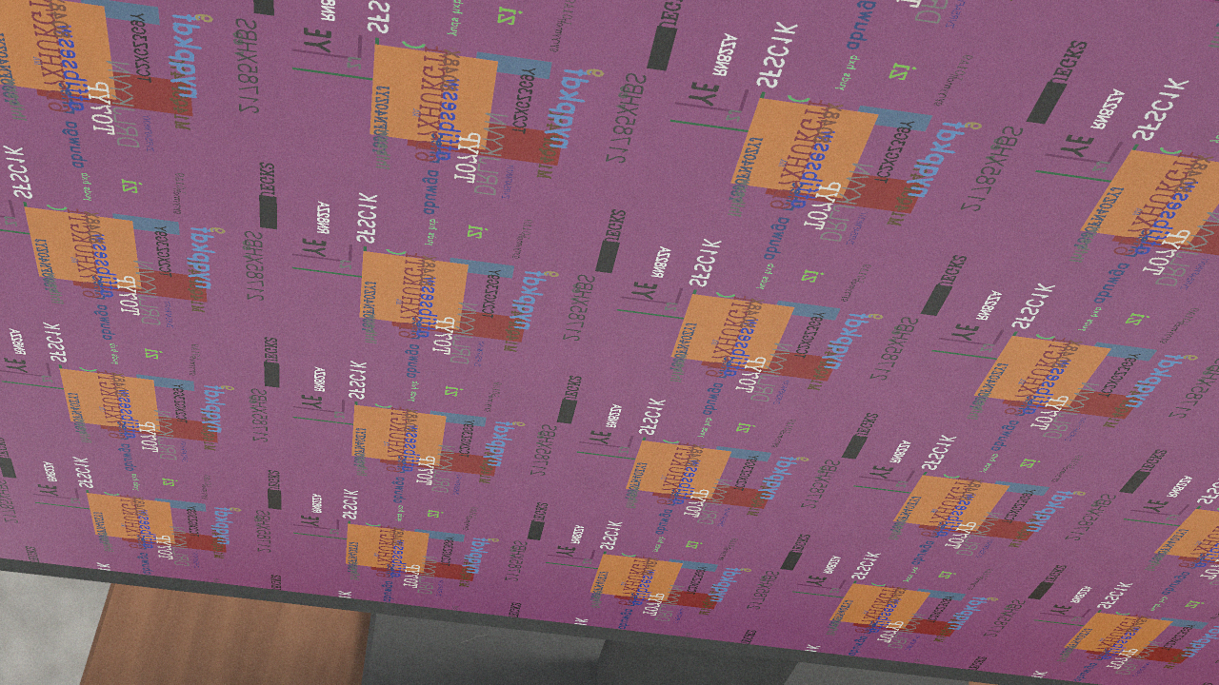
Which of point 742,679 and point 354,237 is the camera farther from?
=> Point 742,679
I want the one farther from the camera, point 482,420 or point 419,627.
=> Point 419,627
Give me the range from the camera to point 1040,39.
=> 0.336 meters
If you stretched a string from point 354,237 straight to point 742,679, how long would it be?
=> 0.287 meters
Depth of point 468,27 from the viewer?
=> 0.343 meters
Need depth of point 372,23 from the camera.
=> 0.344 meters
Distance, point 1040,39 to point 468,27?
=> 0.099 meters
